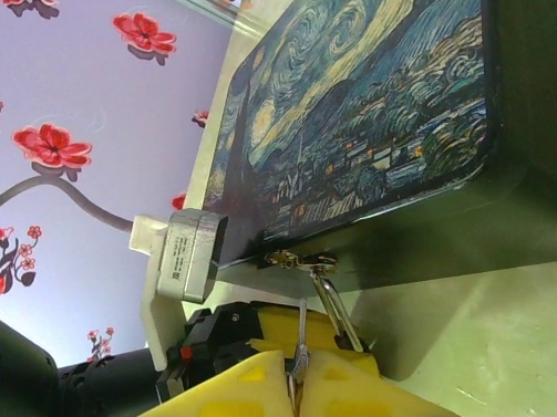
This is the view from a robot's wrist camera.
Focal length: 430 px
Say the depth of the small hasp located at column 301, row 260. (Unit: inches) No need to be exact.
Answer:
About 8 in.
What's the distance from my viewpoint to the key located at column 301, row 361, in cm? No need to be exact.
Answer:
About 9 cm.
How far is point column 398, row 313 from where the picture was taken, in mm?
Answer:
About 239 mm.
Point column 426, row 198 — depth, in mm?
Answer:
About 128 mm.
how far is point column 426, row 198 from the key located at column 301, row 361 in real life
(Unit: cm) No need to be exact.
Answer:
About 7 cm.
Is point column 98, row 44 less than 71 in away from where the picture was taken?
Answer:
Yes.
